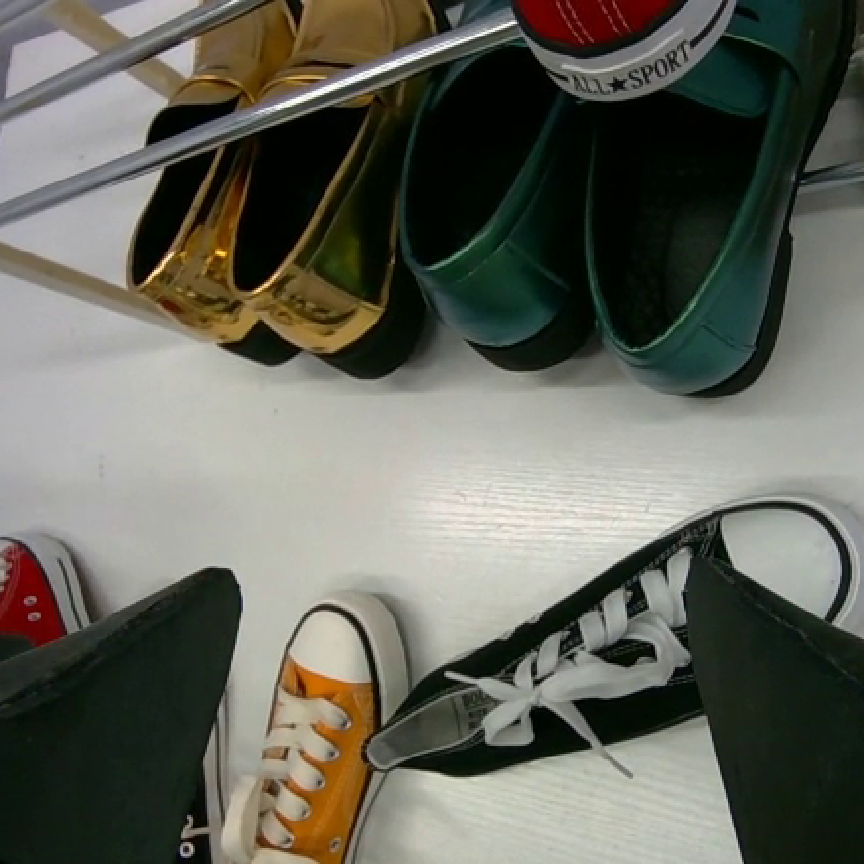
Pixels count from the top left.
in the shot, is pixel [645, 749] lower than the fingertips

Yes

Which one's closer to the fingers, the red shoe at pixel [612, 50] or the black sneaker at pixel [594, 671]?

The red shoe

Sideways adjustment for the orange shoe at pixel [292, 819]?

Left by 9.8 cm

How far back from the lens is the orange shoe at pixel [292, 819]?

41.3 cm

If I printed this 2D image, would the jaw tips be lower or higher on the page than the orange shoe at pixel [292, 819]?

Higher

